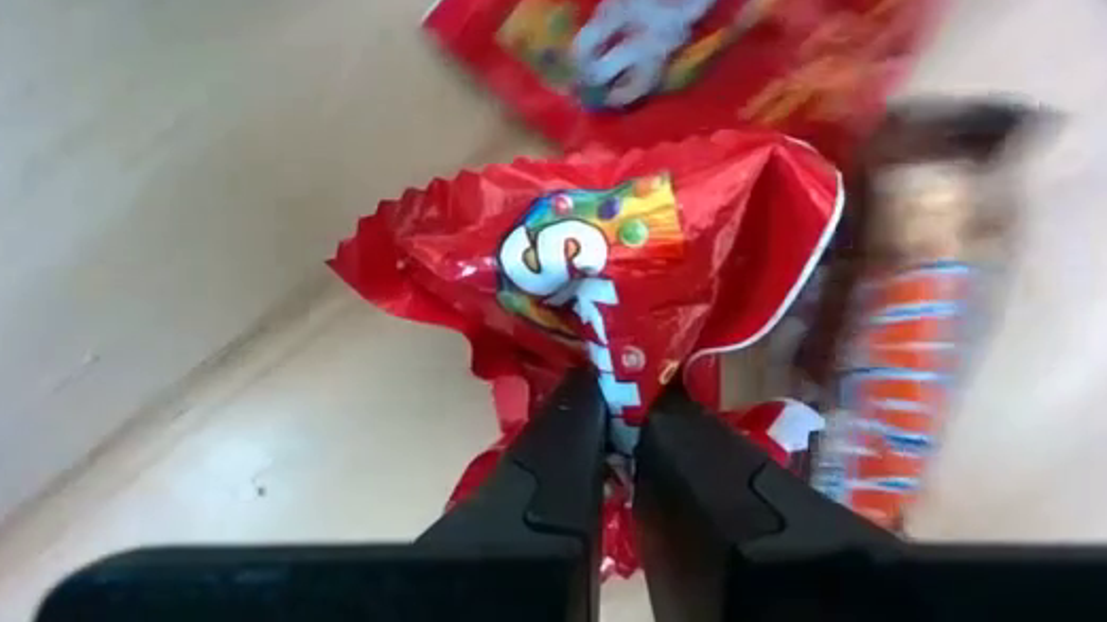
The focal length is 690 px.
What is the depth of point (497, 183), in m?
0.097
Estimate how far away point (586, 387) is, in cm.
9.7
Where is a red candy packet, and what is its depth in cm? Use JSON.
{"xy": [677, 15], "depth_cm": 9.9}
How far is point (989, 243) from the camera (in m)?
0.101
